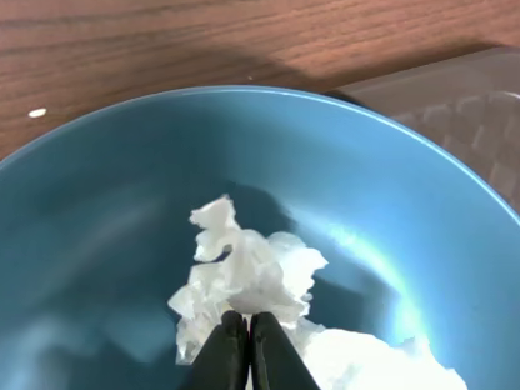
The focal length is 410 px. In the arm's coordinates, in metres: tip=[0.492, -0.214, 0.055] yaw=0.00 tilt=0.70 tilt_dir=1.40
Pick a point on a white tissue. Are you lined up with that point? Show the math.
White tissue: at (374, 376)
Going straight down, the gripper lands at: (220, 315)
Error right in the picture ≈ 0.042 m
Error up in the picture ≈ -0.015 m
Picture right, in the arm's axes = (cos(yaw), sin(yaw)) = (cos(0.00), sin(0.00)) = (1.000, 0.000)
Picture up, in the arm's axes = (-sin(yaw), cos(yaw)) = (0.000, 1.000)
Move = error right × picture right + error up × picture up = 0.042 × (1.000, 0.000) + (-0.015) × (0.000, 1.000) = (0.042, -0.015) m
Target = tip + move = (0.492, -0.214) + (0.042, -0.015) = (0.534, -0.229) m
Length of the move = √(0.042² + (-0.015)²) = 0.045 m
Lined up (within 0.02 m)? 0.045 ≥ 0.02, so no
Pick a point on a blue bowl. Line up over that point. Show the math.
Blue bowl: at (13, 321)
Going straight down, the gripper lands at: (220, 315)
Error right in the picture ≈ -0.067 m
Error up in the picture ≈ -0.002 m
Picture right, in the arm's axes = (cos(yaw), sin(yaw)) = (cos(0.00), sin(0.00)) = (1.000, 0.000)
Picture up, in the arm's axes = (-sin(yaw), cos(yaw)) = (0.000, 1.000)
Move = error right × picture right + error up × picture up = -0.067 × (1.000, 0.000) + (-0.002) × (0.000, 1.000) = (-0.067, -0.002) m
Target = tip + move = (0.492, -0.214) + (-0.067, -0.002) = (0.425, -0.216) m
Length of the move = √((-0.067)² + (-0.002)²) = 0.067 m
Lined up already (within 0.02 m)? 0.067 ≥ 0.02, so no
